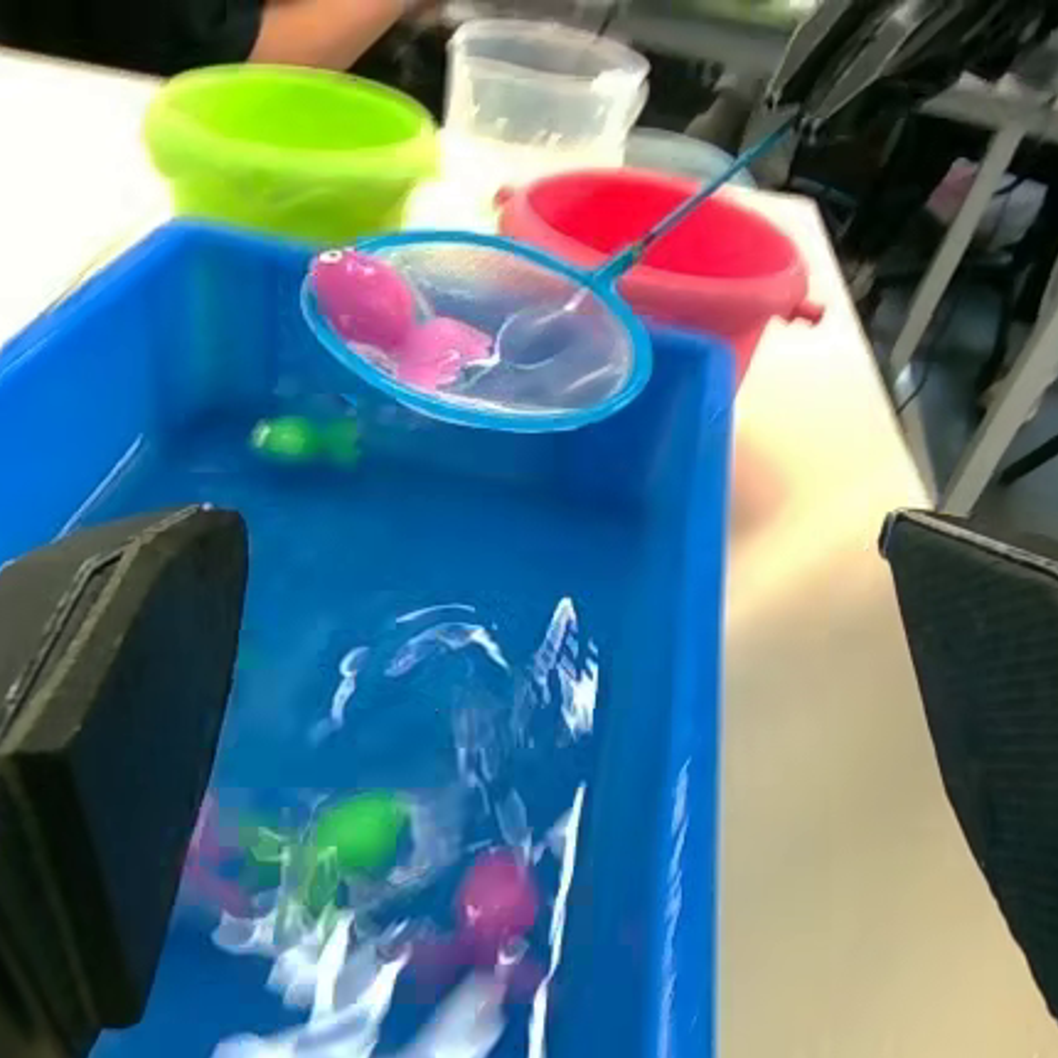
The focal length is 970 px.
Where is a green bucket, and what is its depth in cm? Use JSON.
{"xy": [259, 173], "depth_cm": 33.3}
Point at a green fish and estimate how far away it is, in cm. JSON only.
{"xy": [294, 441], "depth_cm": 32.8}
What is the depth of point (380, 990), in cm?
19.0
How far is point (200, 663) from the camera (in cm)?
8.1
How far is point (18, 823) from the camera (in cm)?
5.7
